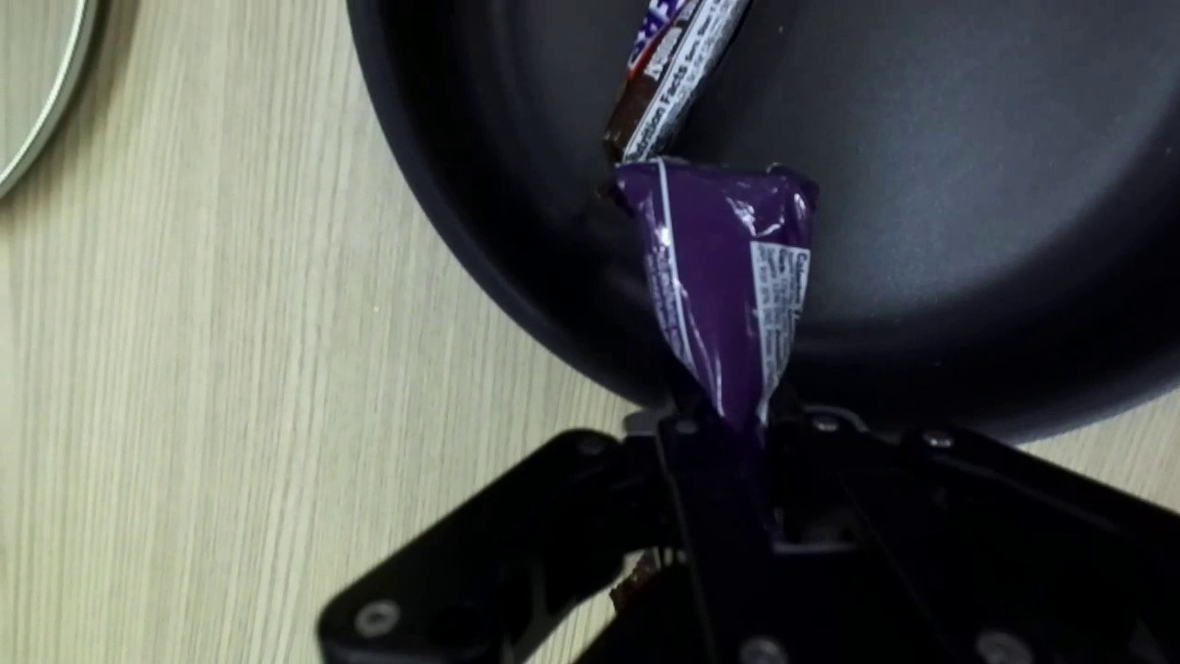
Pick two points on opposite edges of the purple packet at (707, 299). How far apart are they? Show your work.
Real size ≈ 4.8 cm
Opposite edges: (702, 386), (716, 166)
Size in the image = √((716 − 702)² + (386 − 166)²) = 220 px
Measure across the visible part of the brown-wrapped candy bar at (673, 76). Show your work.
Real size ≈ 2.0 cm
Opposite edges: (632, 55), (698, 89)
Size in the image = √((698 − 632)² + (89 − 55)²) = 74 px
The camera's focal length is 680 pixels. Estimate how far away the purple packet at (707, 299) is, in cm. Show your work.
Distance = focal length × real size ÷ size in the image = 680 × 4.8 ÷ 220 = 14.8 cm
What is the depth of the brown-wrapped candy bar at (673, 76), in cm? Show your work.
Distance = focal length × real size ÷ size in the image = 680 × 2.0 ÷ 74 = 18.4 cm
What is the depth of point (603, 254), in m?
0.237
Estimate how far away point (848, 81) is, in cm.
22.0
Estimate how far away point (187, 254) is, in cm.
27.0
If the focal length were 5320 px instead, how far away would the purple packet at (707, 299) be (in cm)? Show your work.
Distance = focal length × real size ÷ size in the image = 5320 × 4.8 ÷ 220 = 116.1 cm
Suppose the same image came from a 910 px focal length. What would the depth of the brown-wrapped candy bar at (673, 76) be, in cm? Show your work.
Distance = focal length × real size ÷ size in the image = 910 × 2.0 ÷ 74 = 24.6 cm
